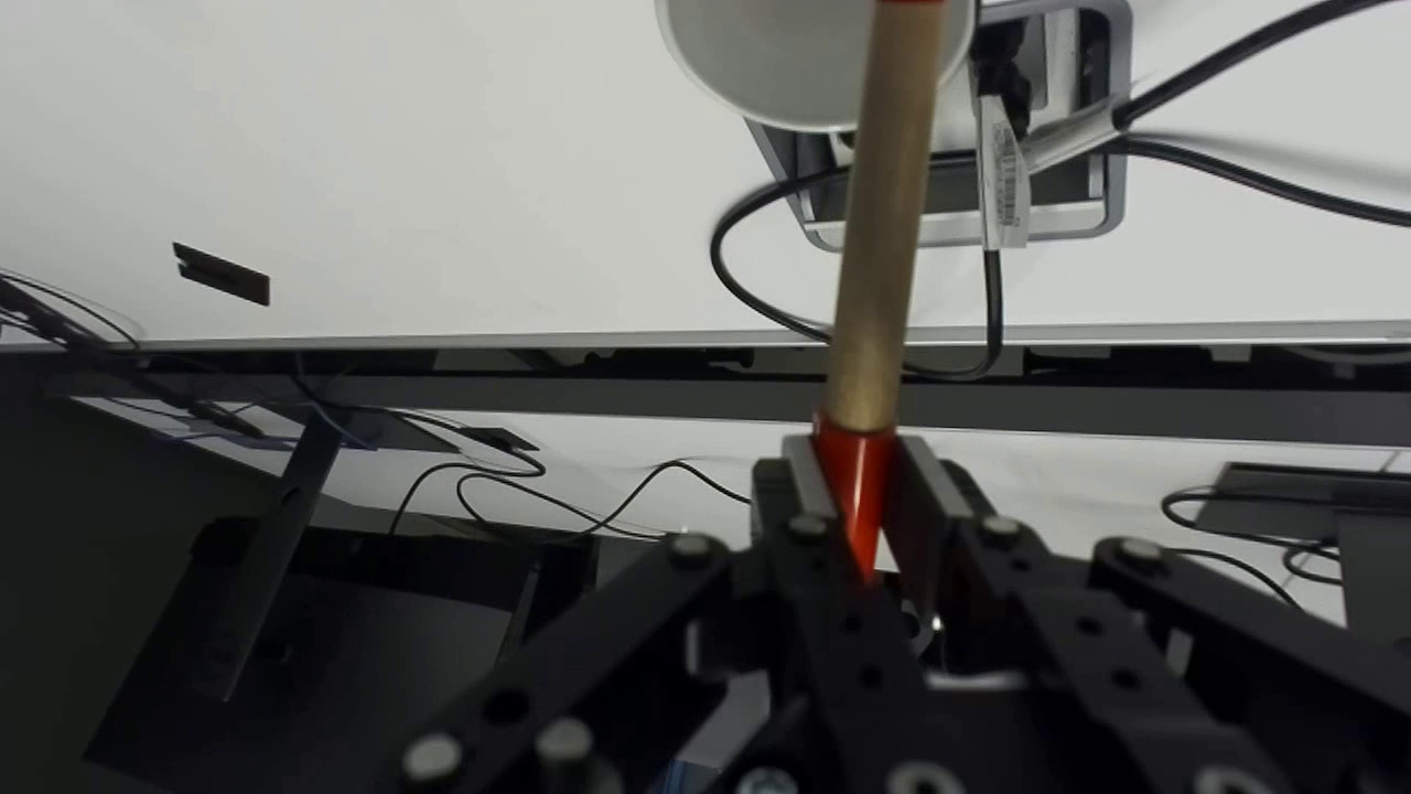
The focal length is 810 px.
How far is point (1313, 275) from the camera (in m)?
0.41
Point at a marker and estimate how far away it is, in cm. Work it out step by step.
Position in the image: (878, 265)
Edge pixels: (837, 280), (910, 290)
Size in the image = √((910 − 837)² + (290 − 280)²) = 74 px
Physical size ≈ 1.4 cm
Depth = focal length × physical size / size in the image = 810 × 1.4 / 74 = 15.3 cm
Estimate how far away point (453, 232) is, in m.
0.56
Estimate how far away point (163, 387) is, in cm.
109.4
